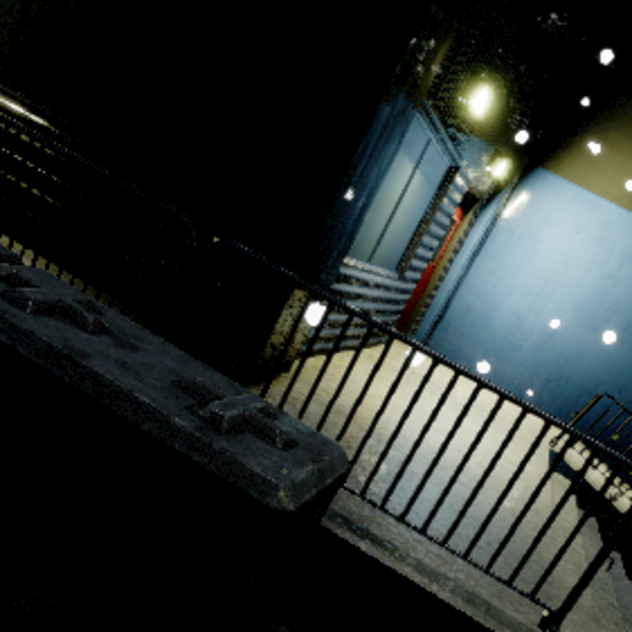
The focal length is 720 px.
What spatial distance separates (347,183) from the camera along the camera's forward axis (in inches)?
204

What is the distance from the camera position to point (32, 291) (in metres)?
3.22

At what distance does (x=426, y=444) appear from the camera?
618 centimetres

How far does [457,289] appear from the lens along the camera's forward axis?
520 inches

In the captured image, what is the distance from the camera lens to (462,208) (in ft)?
37.6

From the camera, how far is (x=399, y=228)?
8.63m

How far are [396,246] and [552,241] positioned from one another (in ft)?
16.0

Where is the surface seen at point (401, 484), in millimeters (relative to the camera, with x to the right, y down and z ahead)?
(586, 1159, 4746)

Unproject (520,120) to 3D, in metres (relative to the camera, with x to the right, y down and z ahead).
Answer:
(3.09, -2.80, 11.56)

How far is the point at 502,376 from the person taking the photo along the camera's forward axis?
42.4ft

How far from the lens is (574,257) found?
1263 centimetres

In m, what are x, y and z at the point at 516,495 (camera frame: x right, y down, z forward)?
(1.72, 1.55, 5.95)

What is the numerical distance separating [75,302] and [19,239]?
305 cm

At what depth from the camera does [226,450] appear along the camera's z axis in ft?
8.66
